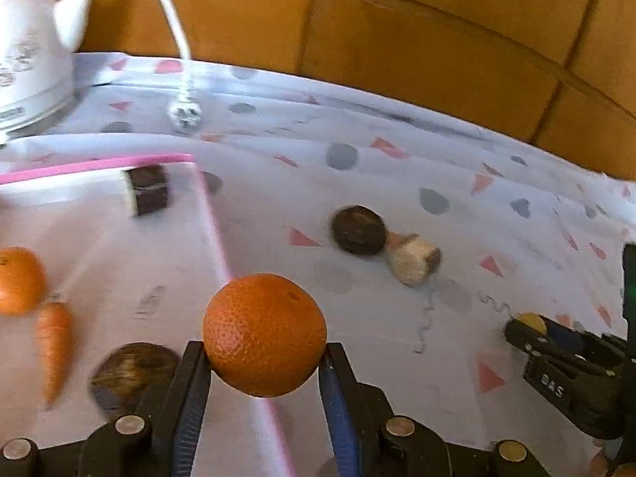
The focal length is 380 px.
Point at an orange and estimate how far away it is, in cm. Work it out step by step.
Position in the image: (264, 327)
Edges: (207, 307), (318, 362)
Apparent span = √((318 - 207)² + (362 - 307)²) = 124 px
True span ≈ 3.6 cm
Distance from the camera = focal length · true span / apparent span = 380 · 3.6 / 124 = 11.0 cm
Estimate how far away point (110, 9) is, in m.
0.38
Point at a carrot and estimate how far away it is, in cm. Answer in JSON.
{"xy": [53, 318], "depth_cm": 17.6}
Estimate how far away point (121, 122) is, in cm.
35.5
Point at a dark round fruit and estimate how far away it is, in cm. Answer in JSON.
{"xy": [357, 228], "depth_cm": 26.8}
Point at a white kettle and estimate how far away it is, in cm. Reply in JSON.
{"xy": [15, 40], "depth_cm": 26.3}
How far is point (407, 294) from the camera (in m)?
0.26
